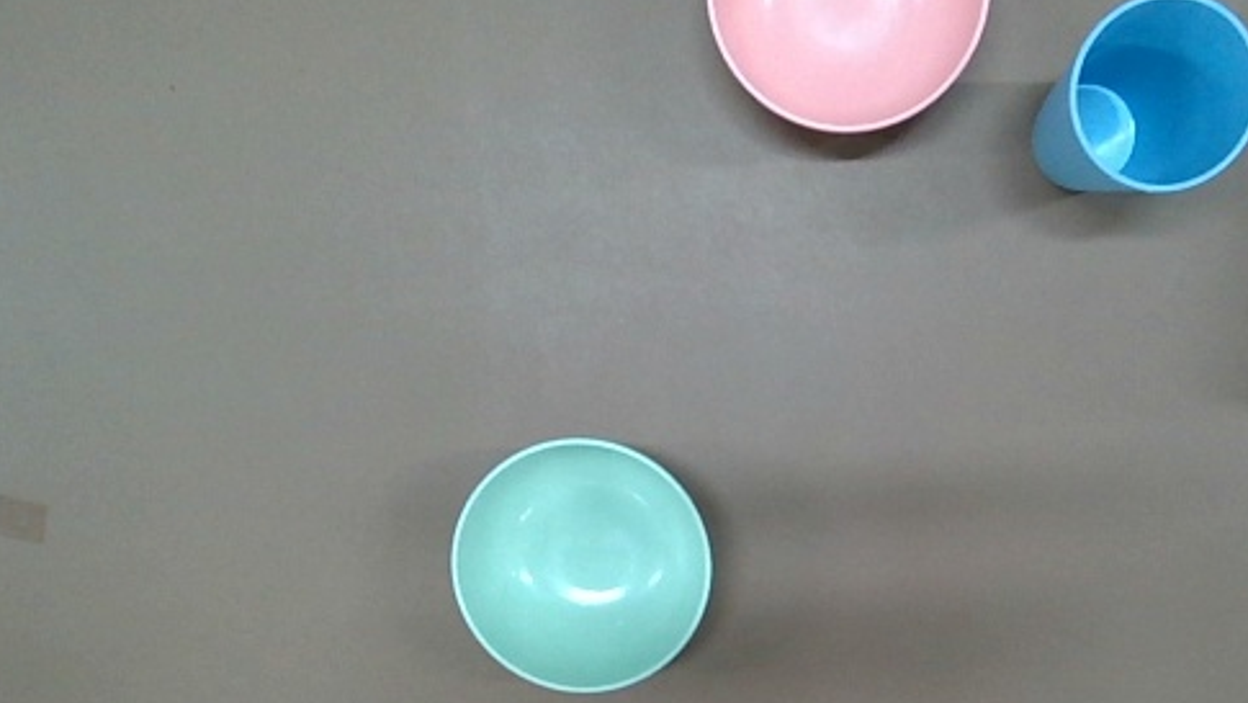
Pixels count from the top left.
Q1. Should the blue cup be moved right or left so that it lands in the horizontal middle of the photo?
A1. left

Q2. I'm curious, is the green bowl @ (577, 554) narrower than 9 in?
A2. yes

Q3. Pretend the robot grabs the blue cup and brings it to the green bowl @ (577, 554). Does the gripper carry it left or right in the frame?
A3. left

Q4. Judging by the image, which way, down or up, should the green bowl @ (577, 554) go to reach the blue cup?
A4. up

